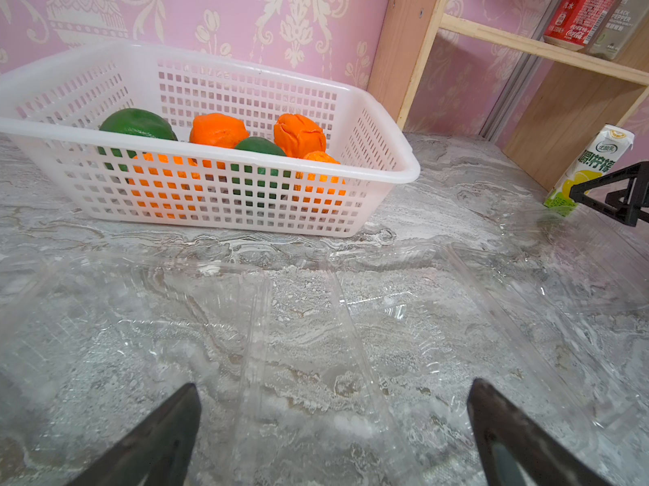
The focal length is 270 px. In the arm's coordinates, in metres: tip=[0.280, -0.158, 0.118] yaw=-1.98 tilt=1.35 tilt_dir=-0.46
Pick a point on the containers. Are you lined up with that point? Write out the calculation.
Containers: at (410, 328)
Where the gripper would land if lowered vertically: (294, 474)
Offset right in the picture ≈ 0.097 m
Offset up in the picture ≈ 0.106 m
Picture right, in the arm's axes = (cos(yaw), sin(yaw)) = (cos(-1.98), sin(-1.98)) = (-0.398, -0.917)
Picture up, in the arm's axes = (-sin(yaw), cos(yaw)) = (0.917, -0.398)
Move = offset right × picture right + offset up × picture up = 0.097 × (-0.398, -0.917) + 0.106 × (0.917, -0.398) = (0.059, -0.131) m
Goal = tip + move = (0.280, -0.158) + (0.059, -0.131) = (0.339, -0.289) m
Distance to move = √(0.059² + (-0.131)²) = 0.144 m
Lined up (within 0.02 m)? 0.144 ≥ 0.02, so no
